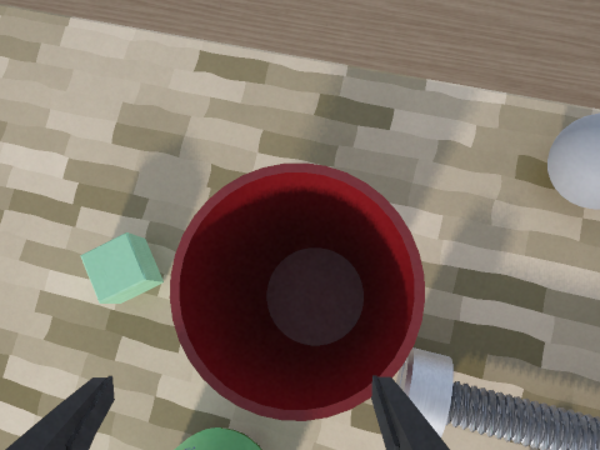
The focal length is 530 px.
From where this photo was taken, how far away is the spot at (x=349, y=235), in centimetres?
21.8
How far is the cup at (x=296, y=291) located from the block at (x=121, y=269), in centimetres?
8.5
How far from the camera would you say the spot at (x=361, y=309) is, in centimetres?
25.9
